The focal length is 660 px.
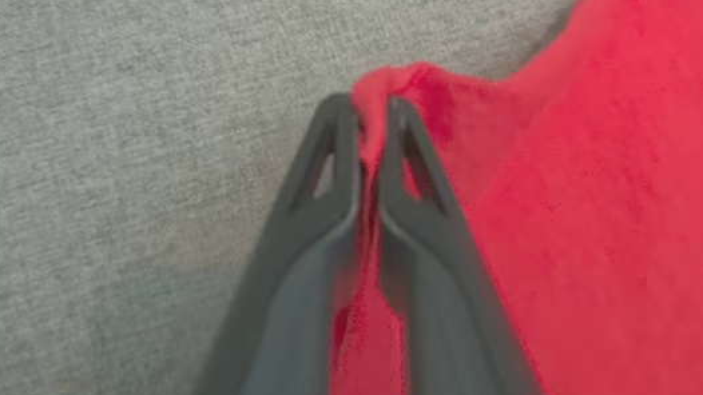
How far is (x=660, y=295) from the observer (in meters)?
0.150

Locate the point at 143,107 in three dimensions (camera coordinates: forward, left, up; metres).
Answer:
(0.137, 0.044, 0.019)

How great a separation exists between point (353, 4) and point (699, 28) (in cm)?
8.6

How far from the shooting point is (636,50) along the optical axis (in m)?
0.153

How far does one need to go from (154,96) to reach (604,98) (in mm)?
103

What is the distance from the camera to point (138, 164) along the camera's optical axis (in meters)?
0.137

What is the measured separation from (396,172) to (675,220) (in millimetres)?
94

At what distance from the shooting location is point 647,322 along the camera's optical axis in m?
0.149

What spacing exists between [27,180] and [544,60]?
11.5 cm

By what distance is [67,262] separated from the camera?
0.438 ft

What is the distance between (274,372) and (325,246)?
0.016 meters

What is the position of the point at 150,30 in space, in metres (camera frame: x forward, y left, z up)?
(0.139, 0.044, 0.037)

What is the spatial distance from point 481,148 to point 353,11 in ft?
0.140

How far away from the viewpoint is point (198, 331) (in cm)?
13.6

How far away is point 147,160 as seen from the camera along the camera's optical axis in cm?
13.7

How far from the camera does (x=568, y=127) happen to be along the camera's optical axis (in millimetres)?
149

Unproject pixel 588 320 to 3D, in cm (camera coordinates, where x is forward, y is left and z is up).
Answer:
(14.7, -5.1, -2.6)

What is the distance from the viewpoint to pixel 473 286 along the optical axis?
0.073 meters
